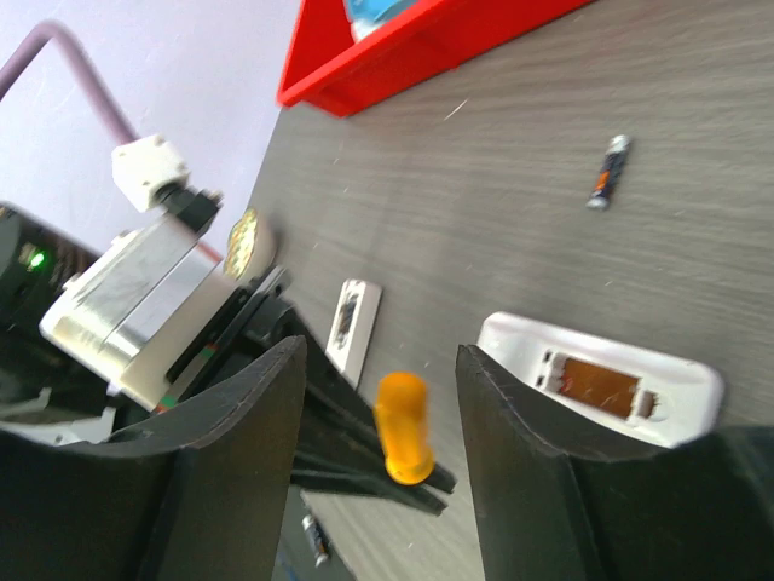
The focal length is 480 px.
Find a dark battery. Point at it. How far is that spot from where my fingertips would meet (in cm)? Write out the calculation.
Where the fingertips would meet: at (379, 347), depth ≈ 14.9 cm
Dark battery: at (619, 145), depth ≈ 26.6 cm
Forward = object depth − fingertip depth = 26.6 − 14.9 = 11.7 cm
Right of the fingertips ≈ 13.3 cm
Down from the fingertips ≈ -9.9 cm
Total distance = √(forward² + right² + down²) = √(11.7² + 13.3² + (-9.9)²) = 20.3 cm
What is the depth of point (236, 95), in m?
0.74
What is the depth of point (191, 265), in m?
0.16
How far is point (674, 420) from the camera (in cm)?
20.3
